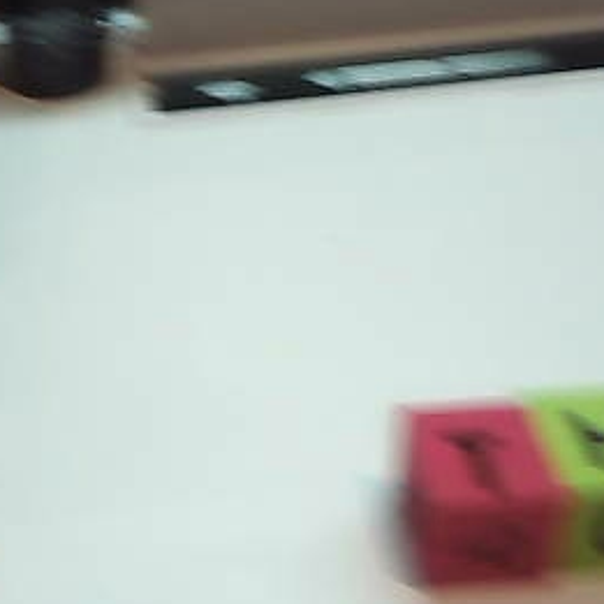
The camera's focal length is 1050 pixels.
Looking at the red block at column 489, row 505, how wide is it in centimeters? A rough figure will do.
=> About 6 centimeters.
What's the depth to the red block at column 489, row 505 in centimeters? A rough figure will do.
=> About 38 centimeters.
